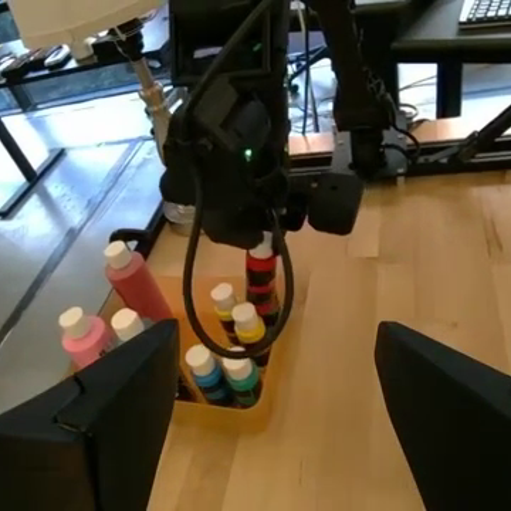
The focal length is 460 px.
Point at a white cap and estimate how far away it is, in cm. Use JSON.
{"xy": [127, 324], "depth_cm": 45.7}
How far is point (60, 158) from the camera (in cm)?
330.9
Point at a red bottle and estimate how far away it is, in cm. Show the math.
Location: (131, 277)
Endpoints: (118, 292), (151, 275)
Span in pixels = √((151 − 118)² + (292 − 275)²) = 37 px
Physical span ≈ 4.5 cm
Distance from the camera = focal length × physical span ÷ span in pixels = 460 × 4.5 ÷ 37 = 55.9 cm
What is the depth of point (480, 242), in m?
0.627
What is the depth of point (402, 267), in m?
0.630
